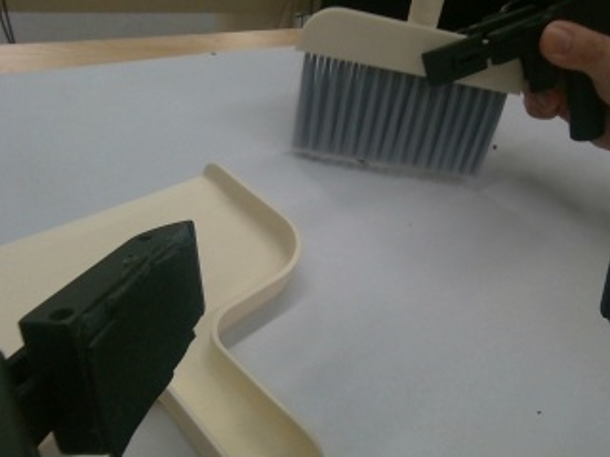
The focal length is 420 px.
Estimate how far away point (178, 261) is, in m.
0.078
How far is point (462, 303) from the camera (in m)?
0.238
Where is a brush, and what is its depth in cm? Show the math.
Pixel: (382, 119)
Edges: (304, 71), (505, 95)
Size in pixels = sqrt((505 - 304)**2 + (95 - 71)**2) = 202 px
Physical size ~ 14.5 cm
Depth = focal length * physical size / size in pixels = 420 * 14.5 / 202 = 30.1 cm
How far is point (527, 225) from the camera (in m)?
0.317
